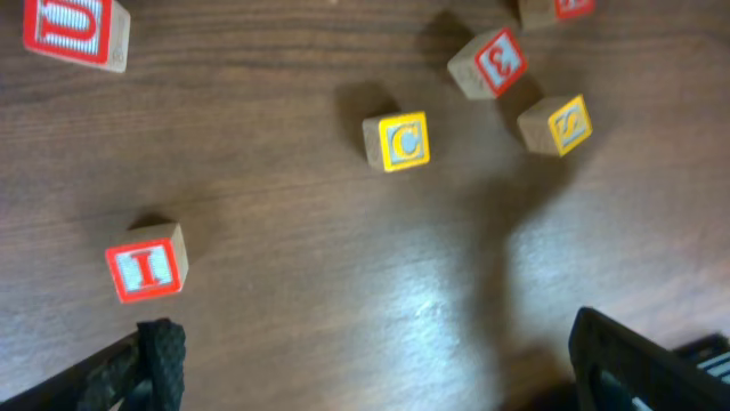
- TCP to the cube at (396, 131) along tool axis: 141 mm
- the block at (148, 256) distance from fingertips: 144 mm
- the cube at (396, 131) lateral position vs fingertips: right 18 mm
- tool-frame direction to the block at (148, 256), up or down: down
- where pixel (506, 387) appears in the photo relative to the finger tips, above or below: below
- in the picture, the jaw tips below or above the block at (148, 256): below
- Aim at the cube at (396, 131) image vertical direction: up
